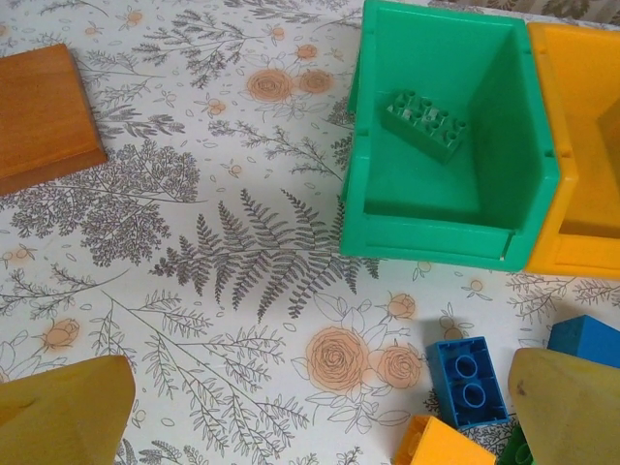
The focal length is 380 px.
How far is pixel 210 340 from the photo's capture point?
24.2cm

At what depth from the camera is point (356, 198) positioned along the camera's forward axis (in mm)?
225

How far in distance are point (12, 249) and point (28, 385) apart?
0.237 metres

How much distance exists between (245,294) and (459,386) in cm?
14.5

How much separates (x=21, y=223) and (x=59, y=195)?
0.031 m

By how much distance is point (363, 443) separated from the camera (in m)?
0.222

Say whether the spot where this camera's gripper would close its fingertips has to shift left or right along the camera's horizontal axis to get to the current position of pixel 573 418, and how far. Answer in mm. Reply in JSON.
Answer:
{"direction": "right", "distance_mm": 48}

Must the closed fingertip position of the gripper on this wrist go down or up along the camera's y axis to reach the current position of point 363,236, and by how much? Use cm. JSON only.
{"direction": "up", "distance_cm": 3.2}

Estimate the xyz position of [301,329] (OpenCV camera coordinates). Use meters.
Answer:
(-0.008, 0.064, 0.248)

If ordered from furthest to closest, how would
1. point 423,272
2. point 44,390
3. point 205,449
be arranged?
point 423,272 > point 205,449 > point 44,390

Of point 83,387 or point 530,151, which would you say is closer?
point 83,387

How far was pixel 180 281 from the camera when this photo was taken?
0.257 metres

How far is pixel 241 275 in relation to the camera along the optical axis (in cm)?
26.1

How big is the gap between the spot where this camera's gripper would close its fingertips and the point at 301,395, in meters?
0.153

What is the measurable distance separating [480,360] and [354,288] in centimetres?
9.0

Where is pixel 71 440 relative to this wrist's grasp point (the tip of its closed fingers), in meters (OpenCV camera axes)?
(-0.049, 0.006, -0.020)

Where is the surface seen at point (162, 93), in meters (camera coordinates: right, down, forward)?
(-0.131, -0.121, 0.325)

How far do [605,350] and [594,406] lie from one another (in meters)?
0.206

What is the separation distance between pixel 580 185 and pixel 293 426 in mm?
292

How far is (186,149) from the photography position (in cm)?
30.3

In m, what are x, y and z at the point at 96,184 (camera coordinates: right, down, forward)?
(-0.164, -0.037, 0.284)

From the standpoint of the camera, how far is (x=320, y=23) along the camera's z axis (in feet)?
1.236

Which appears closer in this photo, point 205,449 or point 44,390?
point 44,390

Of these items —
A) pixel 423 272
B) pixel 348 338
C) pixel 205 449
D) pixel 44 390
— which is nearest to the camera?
pixel 44 390

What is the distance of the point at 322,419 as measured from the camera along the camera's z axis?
22.6 cm

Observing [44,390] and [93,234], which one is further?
[93,234]

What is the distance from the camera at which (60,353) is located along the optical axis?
23.2cm
